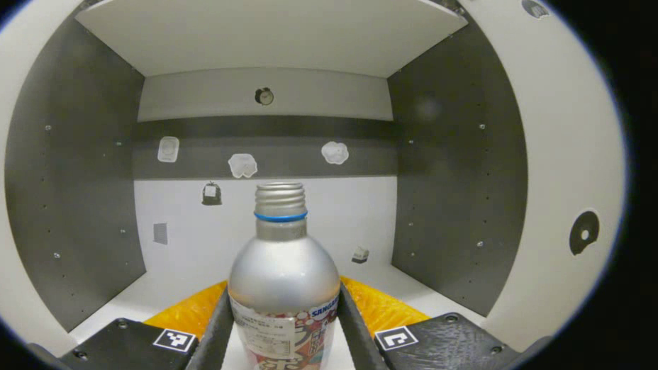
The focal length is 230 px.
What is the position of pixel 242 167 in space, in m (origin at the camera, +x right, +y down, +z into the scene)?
(-0.131, -0.030, 0.326)

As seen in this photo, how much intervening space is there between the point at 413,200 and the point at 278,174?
0.228m

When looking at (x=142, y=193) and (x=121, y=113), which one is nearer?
(x=121, y=113)

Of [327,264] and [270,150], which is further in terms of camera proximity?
[270,150]

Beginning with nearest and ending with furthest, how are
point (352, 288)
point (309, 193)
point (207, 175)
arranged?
point (352, 288) → point (207, 175) → point (309, 193)

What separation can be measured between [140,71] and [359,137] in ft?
1.358

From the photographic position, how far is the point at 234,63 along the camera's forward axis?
303mm

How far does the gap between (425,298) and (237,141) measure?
39.6 cm

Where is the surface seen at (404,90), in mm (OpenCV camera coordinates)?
(143, -189, 361)

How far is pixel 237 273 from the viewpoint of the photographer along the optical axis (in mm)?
92

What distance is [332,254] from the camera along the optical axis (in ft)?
1.264

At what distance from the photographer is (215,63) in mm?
290

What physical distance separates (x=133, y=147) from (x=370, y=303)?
0.402 m

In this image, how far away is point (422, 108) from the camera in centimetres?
32.4

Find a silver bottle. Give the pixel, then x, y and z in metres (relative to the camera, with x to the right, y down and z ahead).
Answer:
[283,261], at (-0.019, 0.038, 0.091)

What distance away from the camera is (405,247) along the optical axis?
0.381 metres

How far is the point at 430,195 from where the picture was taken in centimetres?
32.6

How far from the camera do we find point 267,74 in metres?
0.331

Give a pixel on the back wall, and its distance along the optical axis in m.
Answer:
(213, 237), 0.320 m
